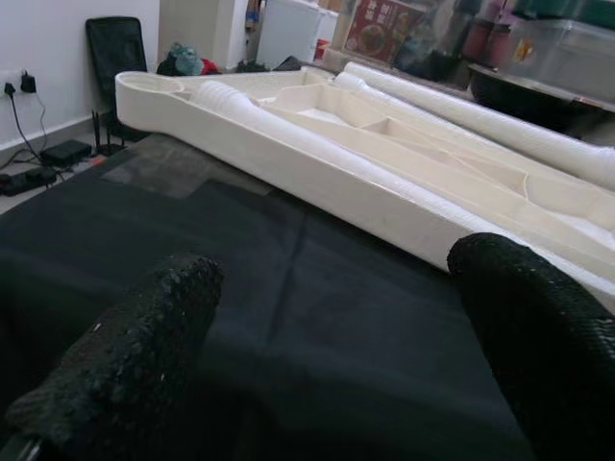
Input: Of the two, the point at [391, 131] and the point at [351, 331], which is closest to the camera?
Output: The point at [351, 331]
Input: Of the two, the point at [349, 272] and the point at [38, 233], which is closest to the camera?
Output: The point at [38, 233]
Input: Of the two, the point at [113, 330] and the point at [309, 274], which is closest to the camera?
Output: The point at [113, 330]
